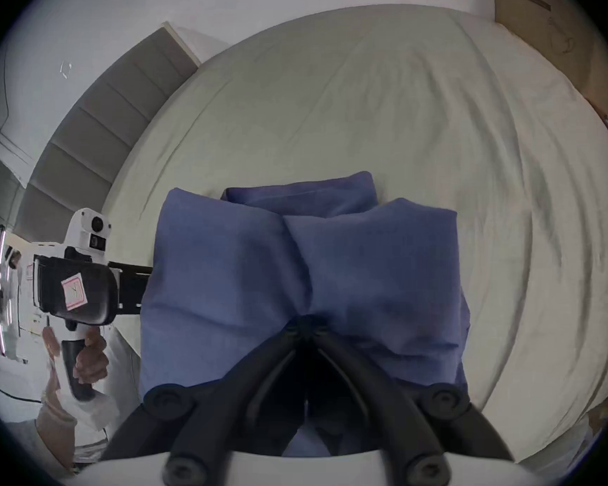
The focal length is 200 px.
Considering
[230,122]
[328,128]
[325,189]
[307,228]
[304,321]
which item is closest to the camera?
[304,321]

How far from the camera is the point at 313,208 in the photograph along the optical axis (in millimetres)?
143

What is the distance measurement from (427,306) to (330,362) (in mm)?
63

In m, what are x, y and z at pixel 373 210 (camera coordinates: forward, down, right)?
(0.122, -0.021, 0.044)

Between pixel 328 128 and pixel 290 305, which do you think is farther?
pixel 328 128

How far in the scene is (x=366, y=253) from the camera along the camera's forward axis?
11.0cm

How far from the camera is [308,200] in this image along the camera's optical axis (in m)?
0.146

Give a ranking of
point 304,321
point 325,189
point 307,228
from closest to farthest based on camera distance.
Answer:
point 304,321, point 307,228, point 325,189

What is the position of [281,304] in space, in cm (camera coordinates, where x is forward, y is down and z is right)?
(12.5, 3.9, -1.4)

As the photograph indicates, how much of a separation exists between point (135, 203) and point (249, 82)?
0.321 metres

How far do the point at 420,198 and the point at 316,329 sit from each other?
0.108 meters

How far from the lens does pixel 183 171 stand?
9.74 inches

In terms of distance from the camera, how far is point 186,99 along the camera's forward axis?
427 millimetres

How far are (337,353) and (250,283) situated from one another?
7.7cm

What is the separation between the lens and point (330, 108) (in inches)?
7.08

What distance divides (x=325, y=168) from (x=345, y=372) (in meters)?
0.143

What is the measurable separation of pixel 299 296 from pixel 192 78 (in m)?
0.976

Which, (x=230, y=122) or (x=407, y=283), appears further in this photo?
(x=230, y=122)

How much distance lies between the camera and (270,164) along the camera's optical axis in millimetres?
182

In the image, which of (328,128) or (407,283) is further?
(328,128)

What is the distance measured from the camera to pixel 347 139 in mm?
159

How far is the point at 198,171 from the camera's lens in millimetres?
228

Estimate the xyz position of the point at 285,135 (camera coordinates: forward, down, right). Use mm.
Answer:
(189, -111, -19)
